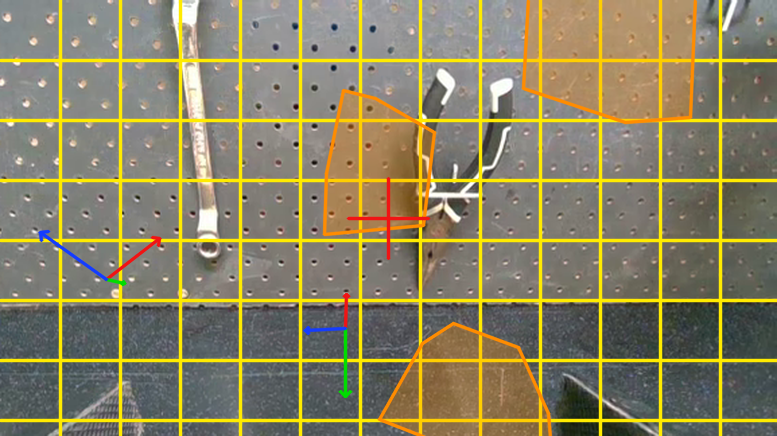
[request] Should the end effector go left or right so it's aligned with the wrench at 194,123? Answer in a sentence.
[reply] To grasp the wrench at 194,123, the jaws have to slide left.
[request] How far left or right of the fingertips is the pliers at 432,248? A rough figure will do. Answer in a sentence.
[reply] Compared with the fingertips, the pliers at 432,248 sits off to the side by 6 cm to the right.
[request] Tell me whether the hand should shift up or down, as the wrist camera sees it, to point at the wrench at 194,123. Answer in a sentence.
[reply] In the camera picture, the vertical way to aim at the wrench at 194,123 is up.
